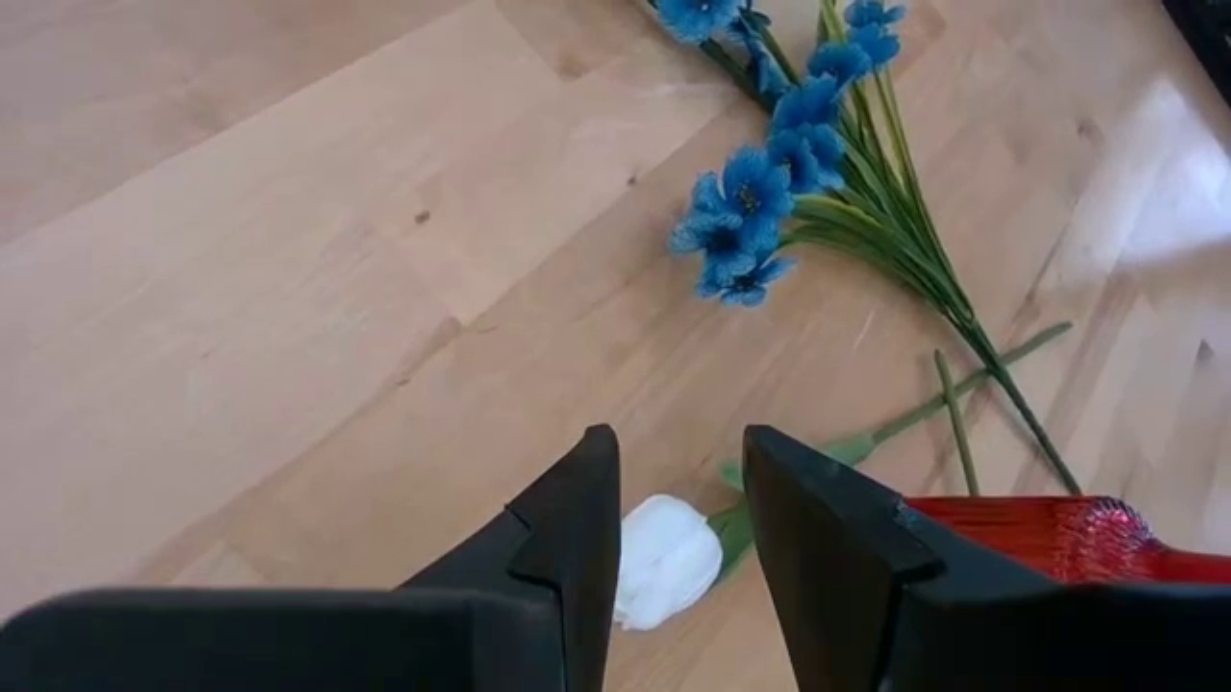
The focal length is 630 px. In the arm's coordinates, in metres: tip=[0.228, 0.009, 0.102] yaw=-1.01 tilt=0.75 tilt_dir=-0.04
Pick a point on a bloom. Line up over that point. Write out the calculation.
Bloom: at (839, 60)
Where the gripper would land: (486, 485)
Gap right in the image: about 0.141 m
Gap up in the image: about 0.190 m
Image right, in the arm's axes = (cos(yaw), sin(yaw)) = (cos(-1.01), sin(-1.01)) = (0.532, -0.847)
Image up, in the arm's axes = (-sin(yaw), cos(yaw)) = (0.847, 0.532)
Move = gap right * image right + gap up * image up = 0.141 * (0.532, -0.847) + 0.190 * (0.847, 0.532) = (0.236, -0.018) m
Target = tip + move = (0.228, 0.009) + (0.236, -0.018) = (0.464, -0.009) m
Length of the move = sqrt(0.236^2 + (-0.018)^2) = 0.237 m
Lined up to begin with (within 0.02 m)? 0.237 >= 0.02, so no
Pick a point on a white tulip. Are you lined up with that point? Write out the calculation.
White tulip: at (668, 541)
Where the gripper would land: (486, 485)
Gap right in the image: about 0.053 m
Gap up in the image: about -0.018 m
Image right, in the arm's axes = (cos(yaw), sin(yaw)) = (cos(-1.01), sin(-1.01)) = (0.532, -0.847)
Image up, in the arm's axes = (-sin(yaw), cos(yaw)) = (0.847, 0.532)
Move = gap right * image right + gap up * image up = 0.053 * (0.532, -0.847) + (-0.018) * (0.847, 0.532) = (0.013, -0.054) m
Target = tip + move = (0.228, 0.009) + (0.013, -0.054) = (0.241, -0.045) m
Length of the move = sqrt(0.013^2 + (-0.054)^2) = 0.056 m
Lined up (within 0.02 m)? 0.056 >= 0.02, so no
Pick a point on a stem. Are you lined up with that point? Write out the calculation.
Stem: at (943, 366)
Where the gripper would land: (486, 485)
Gap right in the image: about 0.228 m
Gap up in the image: about 0.062 m
Image right, in the arm's axes = (cos(yaw), sin(yaw)) = (cos(-1.01), sin(-1.01)) = (0.532, -0.847)
Image up, in the arm's axes = (-sin(yaw), cos(yaw)) = (0.847, 0.532)
Move = gap right * image right + gap up * image up = 0.228 * (0.532, -0.847) + 0.062 * (0.847, 0.532) = (0.174, -0.160) m
Target = tip + move = (0.228, 0.009) + (0.174, -0.160) = (0.402, -0.151) m
Length of the move = sqrt(0.174^2 + (-0.160)^2) = 0.236 m
Lined up (within 0.02 m)? 0.236 >= 0.02, so no
